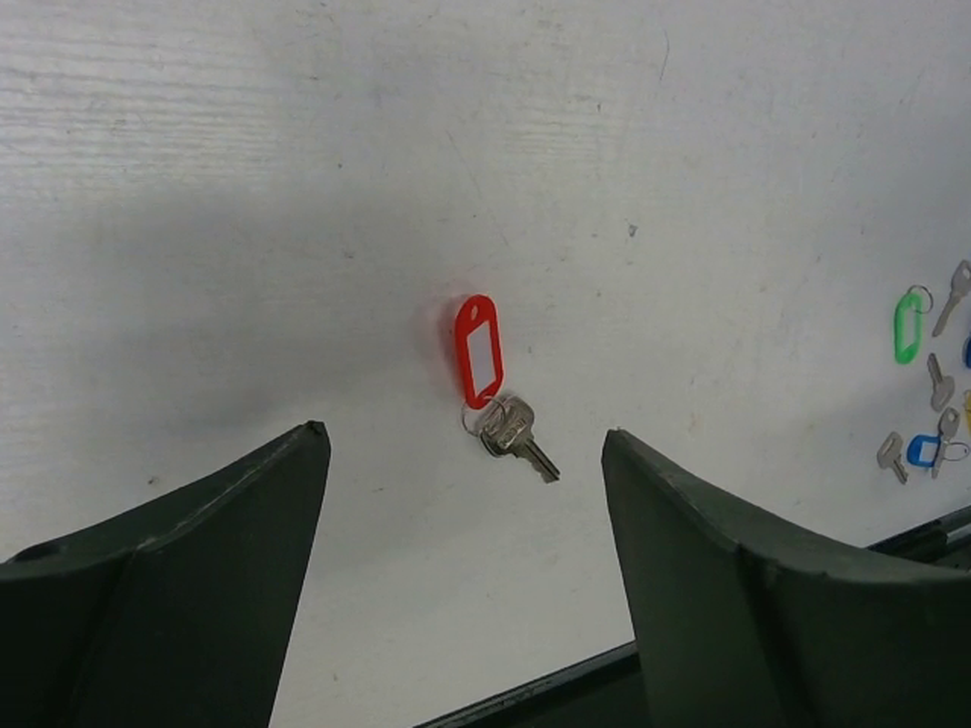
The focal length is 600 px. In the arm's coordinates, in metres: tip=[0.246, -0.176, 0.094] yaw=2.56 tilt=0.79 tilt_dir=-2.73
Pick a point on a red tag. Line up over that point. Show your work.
Red tag: pixel (477, 322)
Spot straight below the gripper: (366, 370)
Gap right in the picture: about 0.039 m
Gap up in the picture: about 0.016 m
Picture right, in the arm's axes = (cos(yaw), sin(yaw)) = (cos(2.56), sin(2.56)) = (-0.836, 0.549)
Picture up, in the arm's axes = (-sin(yaw), cos(yaw)) = (-0.549, -0.836)
Move = gap right * picture right + gap up * picture up = 0.039 * (-0.836, 0.549) + 0.016 * (-0.549, -0.836) = (-0.041, 0.008) m
New position = tip + move = (0.246, -0.176) + (-0.041, 0.008) = (0.205, -0.168) m
Distance to move = sqrt((-0.041)^2 + 0.008^2) = 0.042 m
Already lined up (within 0.02 m)? 0.042 >= 0.02, so no
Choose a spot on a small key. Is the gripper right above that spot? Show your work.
Small key: pixel (962, 276)
Spot straight below the gripper: (366, 370)
Gap right in the picture: about 0.403 m
Gap up in the picture: about 0.018 m
Picture right, in the arm's axes = (cos(yaw), sin(yaw)) = (cos(2.56), sin(2.56)) = (-0.836, 0.549)
Picture up, in the arm's axes = (-sin(yaw), cos(yaw)) = (-0.549, -0.836)
Move = gap right * picture right + gap up * picture up = 0.403 * (-0.836, 0.549) + 0.018 * (-0.549, -0.836) = (-0.347, 0.206) m
New position = tip + move = (0.246, -0.176) + (-0.347, 0.206) = (-0.101, 0.030) m
Distance to move = sqrt((-0.347)^2 + 0.206^2) = 0.404 m
Lined up (within 0.02 m)? 0.404 >= 0.02, so no
